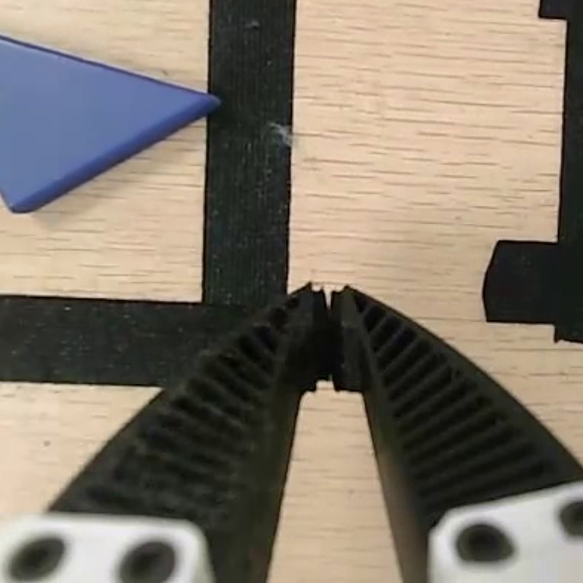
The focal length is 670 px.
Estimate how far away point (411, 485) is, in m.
0.085
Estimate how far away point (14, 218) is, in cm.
14.5
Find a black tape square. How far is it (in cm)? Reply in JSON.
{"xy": [252, 49], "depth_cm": 14.8}
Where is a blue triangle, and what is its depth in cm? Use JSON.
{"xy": [52, 114], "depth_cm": 13.7}
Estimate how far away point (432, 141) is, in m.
0.151
